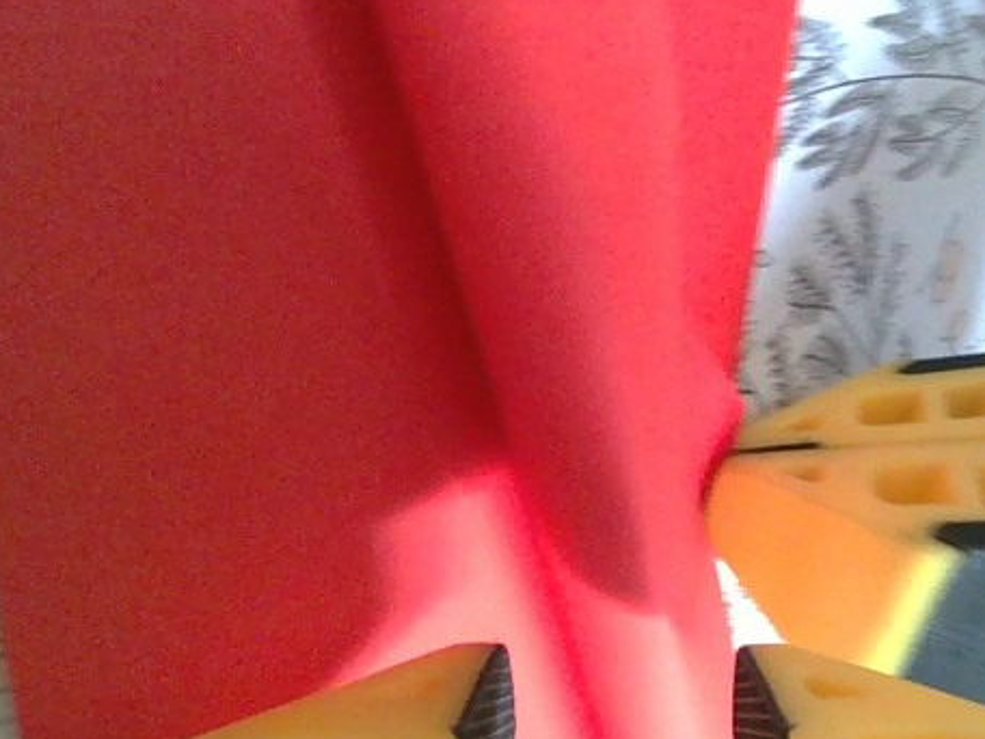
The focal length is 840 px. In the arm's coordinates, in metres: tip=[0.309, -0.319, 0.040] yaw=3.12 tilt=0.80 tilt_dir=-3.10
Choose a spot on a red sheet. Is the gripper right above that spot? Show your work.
Red sheet: at (348, 165)
Going straight down, the gripper lands at: (493, 590)
Gap right in the picture ≈ -0.012 m
Gap up in the picture ≈ 0.057 m
Picture right, in the arm's axes = (cos(yaw), sin(yaw)) = (cos(3.12), sin(3.12)) = (-1.000, 0.022)
Picture up, in the arm's axes = (-sin(yaw), cos(yaw)) = (-0.022, -1.000)
Move = gap right · picture right + gap up · picture up = -0.012 · (-1.000, 0.022) + 0.057 · (-0.022, -1.000) = (0.011, -0.057) m
New position = tip + move = (0.309, -0.319) + (0.011, -0.057) = (0.320, -0.376) m
Distance to move = √(0.011² + (-0.057)²) = 0.058 m
Lined up (within 0.02 m)? 0.058 ≥ 0.02, so no
